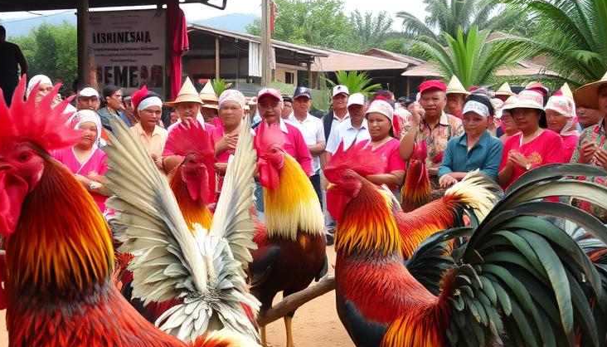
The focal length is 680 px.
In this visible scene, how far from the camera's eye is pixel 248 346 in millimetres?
2364

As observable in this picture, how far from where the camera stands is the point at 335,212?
4.15 metres

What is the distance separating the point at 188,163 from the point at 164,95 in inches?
403

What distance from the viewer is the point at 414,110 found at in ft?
26.2

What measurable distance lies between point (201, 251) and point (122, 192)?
52cm

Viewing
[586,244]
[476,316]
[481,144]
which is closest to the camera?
[476,316]

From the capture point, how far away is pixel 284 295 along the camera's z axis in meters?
5.56

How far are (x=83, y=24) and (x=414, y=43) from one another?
16.5 meters

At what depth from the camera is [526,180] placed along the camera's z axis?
3.05 meters

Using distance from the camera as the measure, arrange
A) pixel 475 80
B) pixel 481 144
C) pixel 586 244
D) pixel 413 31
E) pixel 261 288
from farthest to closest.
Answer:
pixel 413 31 → pixel 475 80 → pixel 481 144 → pixel 261 288 → pixel 586 244

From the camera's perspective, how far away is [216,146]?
546cm

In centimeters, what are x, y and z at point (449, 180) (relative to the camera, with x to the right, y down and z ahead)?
(131, 7, 641)

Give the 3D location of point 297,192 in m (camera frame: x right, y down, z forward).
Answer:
(-0.05, 0.15, 5.28)

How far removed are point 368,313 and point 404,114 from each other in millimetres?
7436

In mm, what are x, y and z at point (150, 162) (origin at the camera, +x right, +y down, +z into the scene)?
(-784, -58, 3443)

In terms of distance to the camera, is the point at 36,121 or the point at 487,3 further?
the point at 487,3

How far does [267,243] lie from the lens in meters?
5.25

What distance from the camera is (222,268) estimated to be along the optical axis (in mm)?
3467

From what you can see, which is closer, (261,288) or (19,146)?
(19,146)

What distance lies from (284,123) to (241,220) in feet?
13.9

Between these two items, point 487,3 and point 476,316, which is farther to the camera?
point 487,3

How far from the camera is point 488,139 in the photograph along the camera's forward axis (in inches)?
249

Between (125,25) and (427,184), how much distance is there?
980 cm
